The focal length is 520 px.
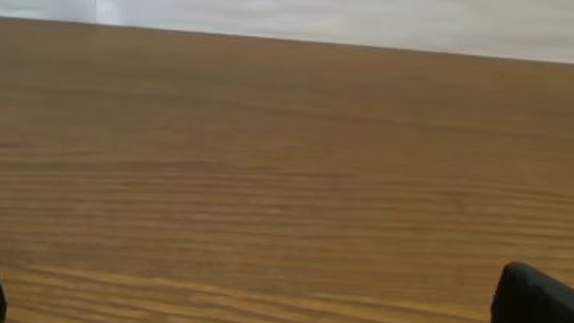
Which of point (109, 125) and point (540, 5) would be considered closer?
point (109, 125)

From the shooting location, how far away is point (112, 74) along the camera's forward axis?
1.695 ft

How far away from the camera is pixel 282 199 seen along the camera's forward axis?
38.4 cm

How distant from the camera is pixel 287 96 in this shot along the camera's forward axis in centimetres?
51.3

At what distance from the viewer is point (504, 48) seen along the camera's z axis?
0.633 meters

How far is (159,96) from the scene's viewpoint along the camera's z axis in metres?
0.490

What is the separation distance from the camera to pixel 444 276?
13.41 inches

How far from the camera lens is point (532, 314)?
0.090 m

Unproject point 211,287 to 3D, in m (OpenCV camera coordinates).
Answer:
(-0.046, 0.075, 0.311)

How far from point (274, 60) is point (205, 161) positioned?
0.681 ft

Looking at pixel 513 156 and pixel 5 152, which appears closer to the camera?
pixel 5 152

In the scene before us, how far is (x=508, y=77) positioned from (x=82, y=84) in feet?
1.514

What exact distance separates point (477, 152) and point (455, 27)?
21.9 centimetres

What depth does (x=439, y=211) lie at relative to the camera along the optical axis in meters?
0.391

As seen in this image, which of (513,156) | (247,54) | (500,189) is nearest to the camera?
(500,189)

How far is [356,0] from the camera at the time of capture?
0.601 m

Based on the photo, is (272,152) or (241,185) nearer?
(241,185)

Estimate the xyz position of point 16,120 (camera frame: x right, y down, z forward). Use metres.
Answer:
(-0.239, -0.036, 0.435)

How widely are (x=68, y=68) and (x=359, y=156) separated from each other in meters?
0.313

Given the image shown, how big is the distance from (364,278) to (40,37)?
0.469 metres

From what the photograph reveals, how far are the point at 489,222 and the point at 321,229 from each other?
0.125 metres

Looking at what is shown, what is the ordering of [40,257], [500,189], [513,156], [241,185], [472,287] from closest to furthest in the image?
[40,257] → [472,287] → [241,185] → [500,189] → [513,156]

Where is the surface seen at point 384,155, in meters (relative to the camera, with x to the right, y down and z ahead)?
(0.082, -0.006, 0.446)
